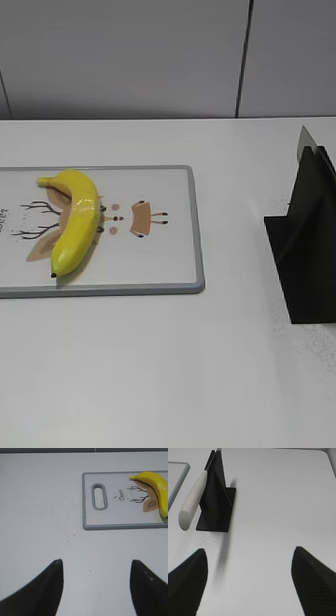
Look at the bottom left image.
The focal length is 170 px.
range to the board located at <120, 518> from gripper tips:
32.7 centimetres
